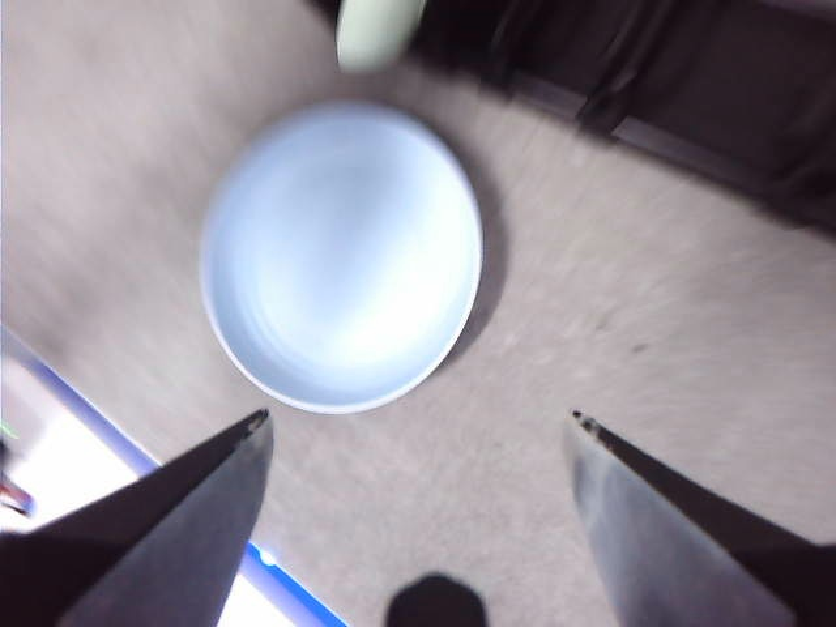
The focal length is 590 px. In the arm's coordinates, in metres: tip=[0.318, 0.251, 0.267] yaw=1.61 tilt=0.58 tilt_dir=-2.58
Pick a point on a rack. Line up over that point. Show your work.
Rack: pixel (679, 79)
Spot straight below the gripper: (552, 409)
Offset right in the picture ≈ 0.077 m
Offset up in the picture ≈ 0.192 m
Picture right, in the arm's axes = (cos(yaw), sin(yaw)) = (cos(1.61), sin(1.61)) = (-0.039, 0.999)
Picture up, in the arm's axes = (-sin(yaw), cos(yaw)) = (-0.999, -0.039)
Move = offset right × picture right + offset up × picture up = 0.077 × (-0.039, 0.999) + 0.192 × (-0.999, -0.039) = (-0.195, 0.069) m
New position = tip + move = (0.318, 0.251) + (-0.195, 0.069) = (0.123, 0.320) m
Distance to move = √((-0.195)² + 0.069²) = 0.207 m
Lined up before moving (within 0.02 m)? 0.207 ≥ 0.02, so no
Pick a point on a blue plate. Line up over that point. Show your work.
Blue plate: pixel (342, 255)
Spot straight below the gripper: (552, 409)
Offset right in the picture ≈ -0.138 m
Offset up in the picture ≈ 0.101 m
Picture right, in the arm's axes = (cos(yaw), sin(yaw)) = (cos(1.61), sin(1.61)) = (-0.039, 0.999)
Picture up, in the arm's axes = (-sin(yaw), cos(yaw)) = (-0.999, -0.039)
Move = offset right × picture right + offset up × picture up = -0.138 × (-0.039, 0.999) + 0.101 × (-0.999, -0.039) = (-0.096, -0.142) m
New position = tip + move = (0.318, 0.251) + (-0.096, -0.142) = (0.222, 0.109) m
Distance to move = √((-0.096)² + (-0.142)²) = 0.171 m
Lined up before moving (within 0.02 m)? 0.171 ≥ 0.02, so no
